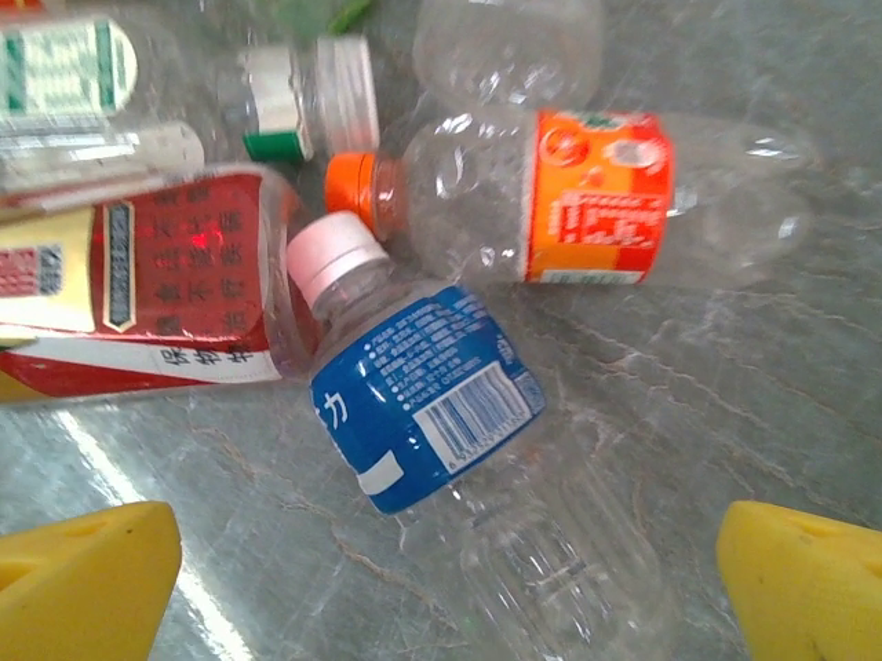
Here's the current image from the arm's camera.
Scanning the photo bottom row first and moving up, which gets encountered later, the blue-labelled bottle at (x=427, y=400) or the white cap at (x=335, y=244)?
the white cap
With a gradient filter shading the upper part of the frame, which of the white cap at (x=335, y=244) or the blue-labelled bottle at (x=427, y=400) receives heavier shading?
the white cap
